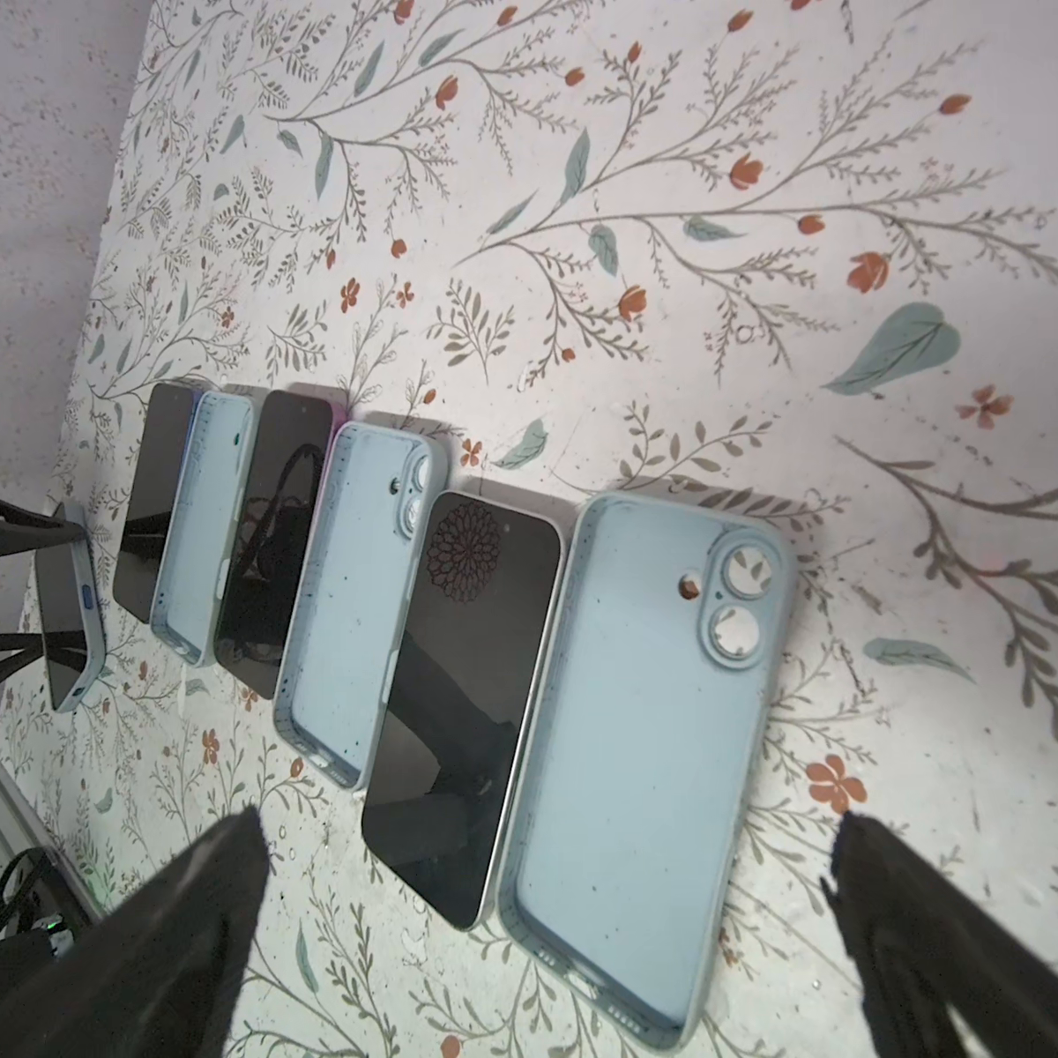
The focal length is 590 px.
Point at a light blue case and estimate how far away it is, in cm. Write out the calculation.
Pixel: (384, 487)
Opposite edges: (311, 759), (398, 430)
Size in the image = √((398 − 311)² + (759 − 430)²) = 340 px
True size ≈ 15.3 cm
Distance = focal length × true size / size in the image = 590 × 15.3 / 340 = 26.6 cm
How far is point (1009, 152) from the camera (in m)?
0.159
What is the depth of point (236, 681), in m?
0.330
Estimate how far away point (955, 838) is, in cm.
14.7
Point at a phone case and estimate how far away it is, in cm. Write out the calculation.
Pixel: (649, 707)
Opposite edges: (586, 997), (696, 508)
Size in the image = √((696 − 586)² + (997 − 508)²) = 501 px
True size ≈ 15.3 cm
Distance = focal length × true size / size in the image = 590 × 15.3 / 501 = 18.0 cm
